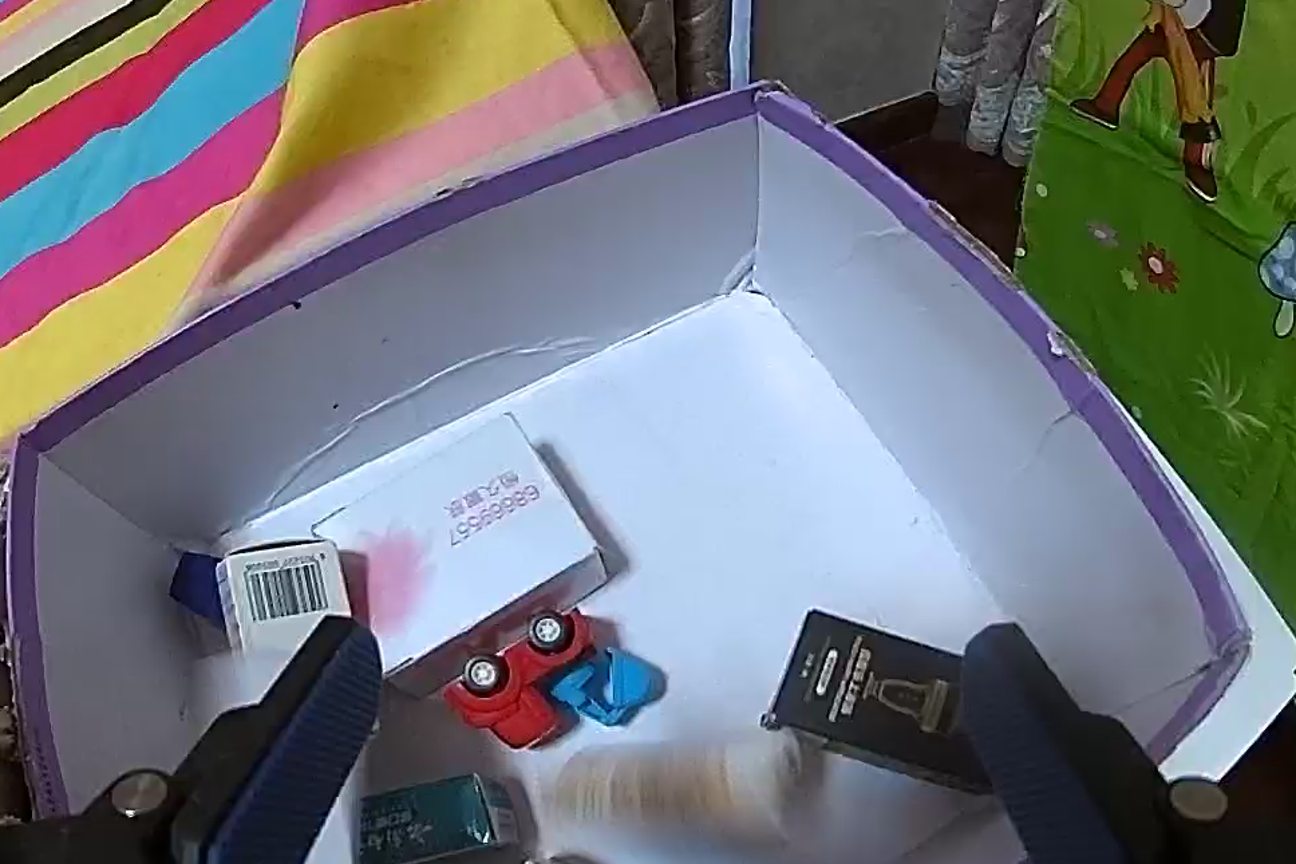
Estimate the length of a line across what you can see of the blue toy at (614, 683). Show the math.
Actual span ≈ 3.1 cm
Endpoints: (574, 715), (645, 659)
Span in the image = √((645 − 574)² + (715 − 659)²) = 90 px
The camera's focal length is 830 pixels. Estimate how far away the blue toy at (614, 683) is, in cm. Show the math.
Distance = focal length × actual span ÷ span in the image = 830 × 3.1 ÷ 90 = 28.6 cm
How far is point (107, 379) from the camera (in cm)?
22.3
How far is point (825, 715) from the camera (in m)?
0.235
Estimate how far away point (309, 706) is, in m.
0.088
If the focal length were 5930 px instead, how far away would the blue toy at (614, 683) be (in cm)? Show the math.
Distance = focal length × actual span ÷ span in the image = 5930 × 3.1 ÷ 90 = 204.3 cm
